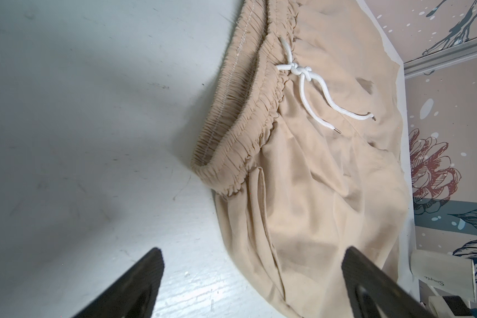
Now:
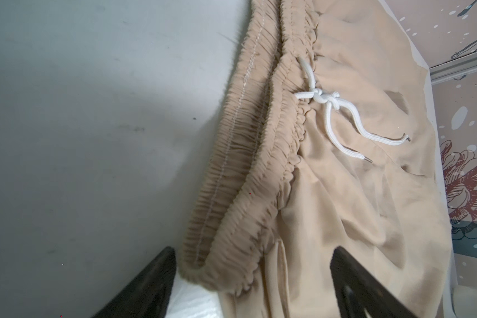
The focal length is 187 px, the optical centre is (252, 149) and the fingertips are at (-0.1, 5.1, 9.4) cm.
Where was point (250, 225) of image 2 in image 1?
[240, 149]
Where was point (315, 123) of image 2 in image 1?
[292, 91]
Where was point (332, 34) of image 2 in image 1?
[310, 22]
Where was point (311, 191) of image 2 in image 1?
[287, 144]
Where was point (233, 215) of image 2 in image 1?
[228, 138]
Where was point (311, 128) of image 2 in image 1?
[289, 95]
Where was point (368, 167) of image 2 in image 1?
[336, 136]
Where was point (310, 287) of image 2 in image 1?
[282, 210]
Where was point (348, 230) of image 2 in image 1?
[315, 179]
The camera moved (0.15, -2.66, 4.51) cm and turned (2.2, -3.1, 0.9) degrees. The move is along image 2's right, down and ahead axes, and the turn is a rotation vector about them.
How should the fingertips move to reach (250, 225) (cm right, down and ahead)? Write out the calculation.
In image 1: (240, 149)
Lens distortion: small, but non-square pixels can throw off triangulation
Depth by eye ≈ 9.8 cm
Right of the camera ≈ -0.1 cm
Down from the camera ≈ 3.7 cm
From the fingertips = (right, down, depth) - fingertips = (-0.1, 3.7, 9.8) - (-0.1, 5.1, 9.4) = (0.0, -1.4, 0.4) cm
Between the fingers? maybe
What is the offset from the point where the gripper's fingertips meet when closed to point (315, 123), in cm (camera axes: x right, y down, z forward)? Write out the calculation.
In image 1: (292, 91)
Lens distortion: small, but non-square pixels can throw off triangulation
Depth by eye ≈ 14.5 cm
Right of the camera = (x - centre x) × depth / focal length = (315 - 252) × 14.5 / 187 = 4.9 cm
Down from the camera = (y - centre y) × depth / focal length = (123 - 149) × 14.5 / 187 = -2.0 cm
From the fingertips = (right, down, depth) - fingertips = (4.9, -2.0, 14.5) - (-0.1, 5.1, 9.4) = (5.0, -7.1, 5.1) cm
Between the fingers? no
